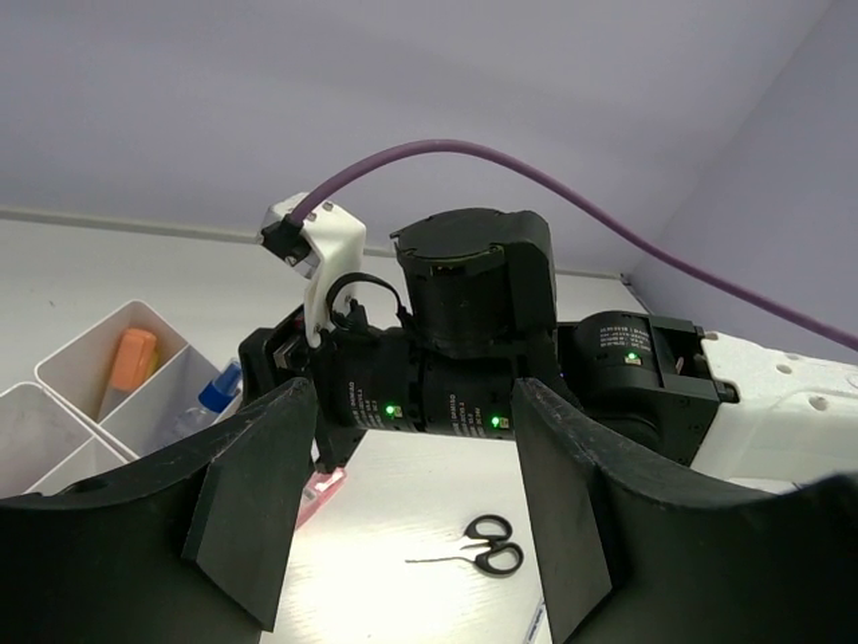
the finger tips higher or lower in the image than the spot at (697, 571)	higher
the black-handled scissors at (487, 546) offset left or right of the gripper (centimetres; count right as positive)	+6
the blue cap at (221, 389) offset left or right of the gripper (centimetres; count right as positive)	-15
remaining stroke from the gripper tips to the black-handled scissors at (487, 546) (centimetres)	7
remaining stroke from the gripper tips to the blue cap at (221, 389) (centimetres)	13
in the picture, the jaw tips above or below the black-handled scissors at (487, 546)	above
